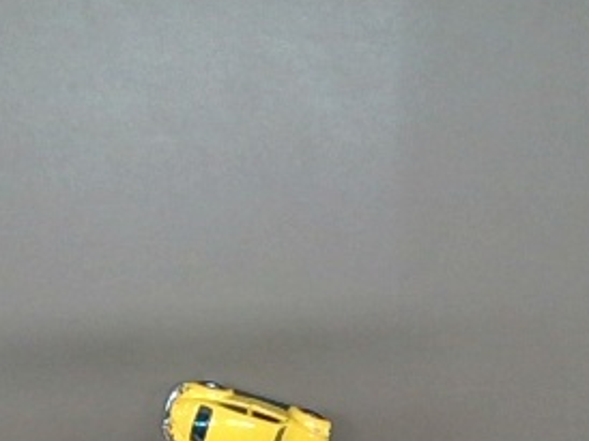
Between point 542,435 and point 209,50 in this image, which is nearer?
point 209,50

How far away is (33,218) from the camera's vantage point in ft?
1.718

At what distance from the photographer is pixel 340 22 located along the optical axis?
0.544 m

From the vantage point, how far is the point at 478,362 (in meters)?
0.565

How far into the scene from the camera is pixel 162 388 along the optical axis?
0.539 metres

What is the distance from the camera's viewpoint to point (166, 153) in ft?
1.750

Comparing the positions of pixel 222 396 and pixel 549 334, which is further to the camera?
pixel 549 334

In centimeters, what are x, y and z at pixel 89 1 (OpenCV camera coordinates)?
(-12.7, -13.3, 52.3)

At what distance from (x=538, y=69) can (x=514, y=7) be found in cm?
4.1

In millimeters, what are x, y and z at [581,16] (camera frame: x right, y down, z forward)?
(178, -126, 564)

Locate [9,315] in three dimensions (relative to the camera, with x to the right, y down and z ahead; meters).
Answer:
(-0.185, 0.061, 0.524)

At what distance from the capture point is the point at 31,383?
527 mm

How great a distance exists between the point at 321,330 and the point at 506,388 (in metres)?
0.133

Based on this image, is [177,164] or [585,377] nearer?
[177,164]

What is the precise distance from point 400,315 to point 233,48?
20.2cm

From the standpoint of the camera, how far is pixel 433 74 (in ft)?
1.814

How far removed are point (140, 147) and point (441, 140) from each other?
19.2 cm

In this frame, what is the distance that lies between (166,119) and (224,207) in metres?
0.066

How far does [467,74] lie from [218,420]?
0.269 m

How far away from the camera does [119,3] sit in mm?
526

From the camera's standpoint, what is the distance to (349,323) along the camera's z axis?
21.78 inches
